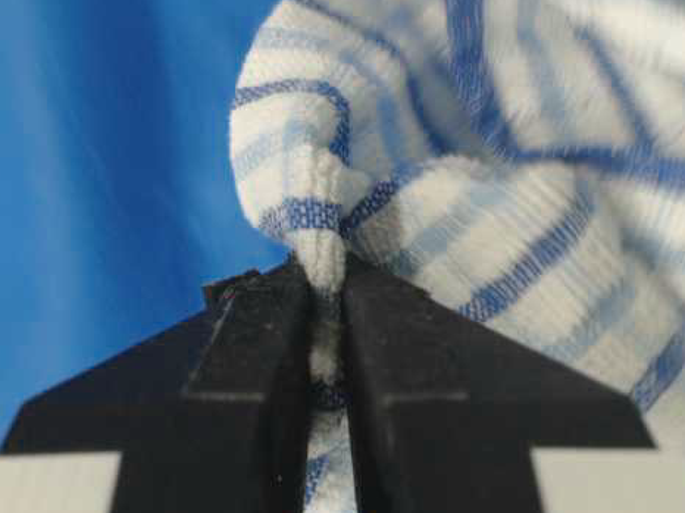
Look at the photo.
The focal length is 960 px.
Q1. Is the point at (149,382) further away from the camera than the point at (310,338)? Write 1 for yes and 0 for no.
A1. 0

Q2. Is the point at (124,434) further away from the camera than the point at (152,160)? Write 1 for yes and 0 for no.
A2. 0

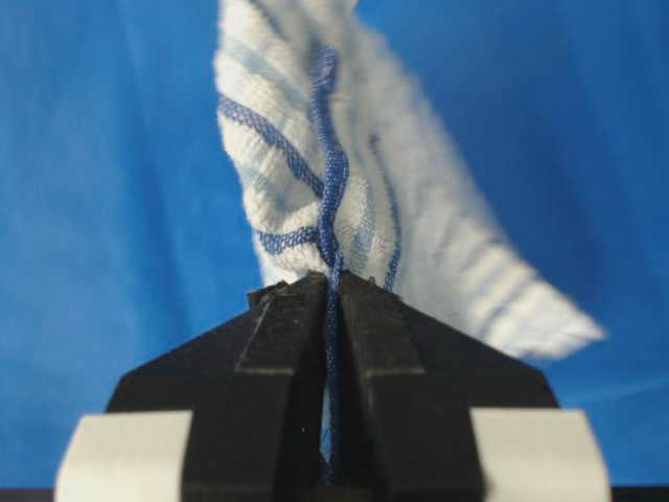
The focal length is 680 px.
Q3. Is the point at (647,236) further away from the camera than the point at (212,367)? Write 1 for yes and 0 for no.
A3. 1

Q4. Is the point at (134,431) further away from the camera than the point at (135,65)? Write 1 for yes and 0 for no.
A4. 0

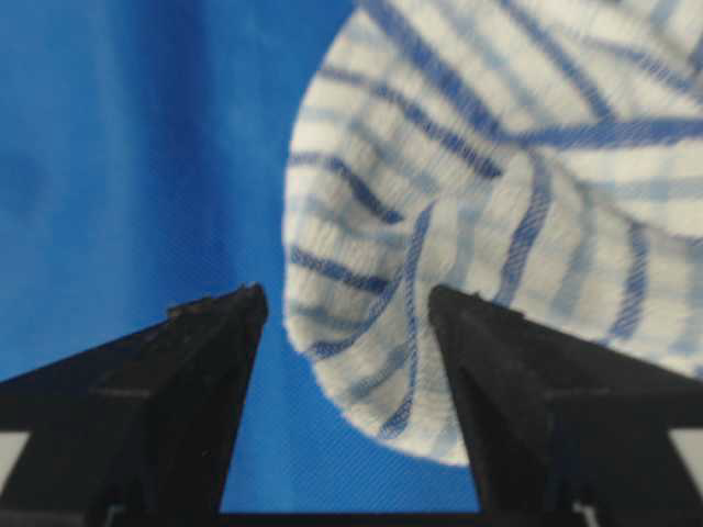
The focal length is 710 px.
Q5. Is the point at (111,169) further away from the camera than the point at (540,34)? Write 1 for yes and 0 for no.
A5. 1

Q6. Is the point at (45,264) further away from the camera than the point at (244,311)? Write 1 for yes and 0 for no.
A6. 1

